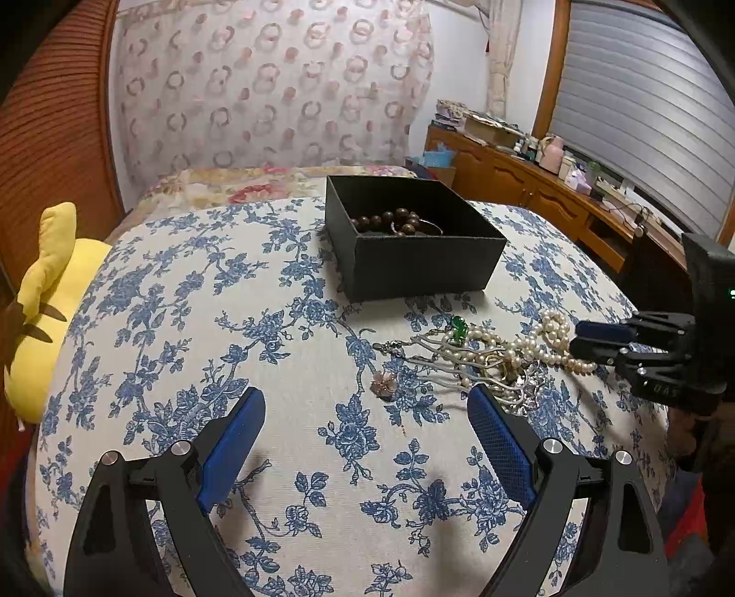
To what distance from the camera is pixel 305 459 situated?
129mm

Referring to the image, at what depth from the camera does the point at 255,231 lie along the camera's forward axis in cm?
27.2

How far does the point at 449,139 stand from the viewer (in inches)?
69.73

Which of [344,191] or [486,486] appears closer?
[486,486]

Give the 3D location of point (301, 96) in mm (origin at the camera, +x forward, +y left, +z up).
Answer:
(1496, 457, 1497)

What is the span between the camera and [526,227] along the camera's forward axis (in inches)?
15.33

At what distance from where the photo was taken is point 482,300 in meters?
0.237

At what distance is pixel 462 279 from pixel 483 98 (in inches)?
93.87

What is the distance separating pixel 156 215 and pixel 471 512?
112.8cm

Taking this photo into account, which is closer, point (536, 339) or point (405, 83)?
point (536, 339)

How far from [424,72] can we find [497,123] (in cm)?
78.2

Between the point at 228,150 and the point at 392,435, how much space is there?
2.122 metres

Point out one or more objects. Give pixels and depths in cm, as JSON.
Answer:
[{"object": "open black cardboard box", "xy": [413, 256], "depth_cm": 19.4}]

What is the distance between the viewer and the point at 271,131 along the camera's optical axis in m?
1.611

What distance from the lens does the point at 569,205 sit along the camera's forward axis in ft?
3.476

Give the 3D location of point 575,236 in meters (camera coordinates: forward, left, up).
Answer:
(1.068, -1.018, 0.370)

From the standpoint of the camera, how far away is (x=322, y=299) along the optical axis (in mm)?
213

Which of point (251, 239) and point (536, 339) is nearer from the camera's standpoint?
point (536, 339)
